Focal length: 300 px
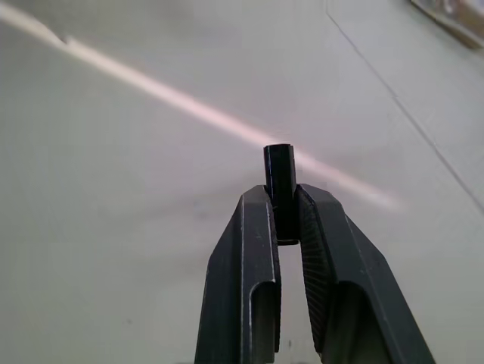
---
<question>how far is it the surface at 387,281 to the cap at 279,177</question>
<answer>0.046 m</answer>
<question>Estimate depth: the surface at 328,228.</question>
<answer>0.069 m</answer>
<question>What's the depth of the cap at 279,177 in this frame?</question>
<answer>0.099 m</answer>
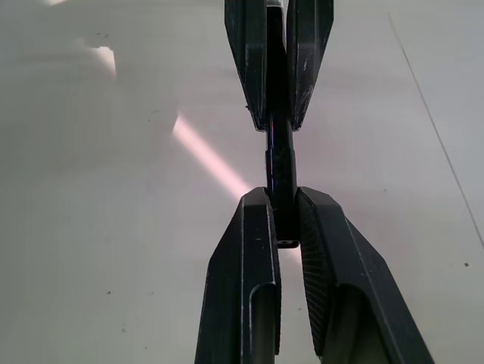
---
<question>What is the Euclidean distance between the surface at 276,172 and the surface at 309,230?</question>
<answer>0.027 m</answer>
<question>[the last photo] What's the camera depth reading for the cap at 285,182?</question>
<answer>0.097 m</answer>
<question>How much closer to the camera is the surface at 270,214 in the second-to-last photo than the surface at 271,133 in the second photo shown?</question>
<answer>0.024 m</answer>
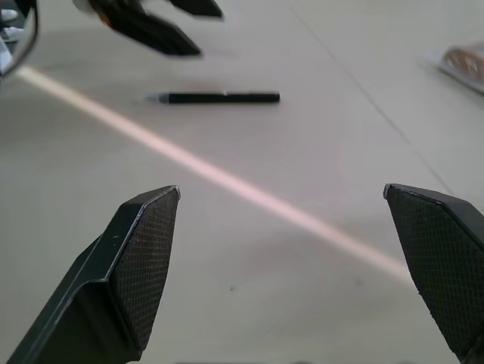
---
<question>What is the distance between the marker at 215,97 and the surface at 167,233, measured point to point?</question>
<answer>0.241 m</answer>
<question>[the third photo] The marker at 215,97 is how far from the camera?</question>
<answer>0.310 m</answer>
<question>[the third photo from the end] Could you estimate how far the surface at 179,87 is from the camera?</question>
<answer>0.237 m</answer>
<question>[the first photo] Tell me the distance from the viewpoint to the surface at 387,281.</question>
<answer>0.062 m</answer>
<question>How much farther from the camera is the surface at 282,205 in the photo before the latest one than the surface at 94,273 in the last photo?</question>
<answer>0.037 m</answer>
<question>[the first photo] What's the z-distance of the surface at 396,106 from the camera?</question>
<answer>0.281 m</answer>
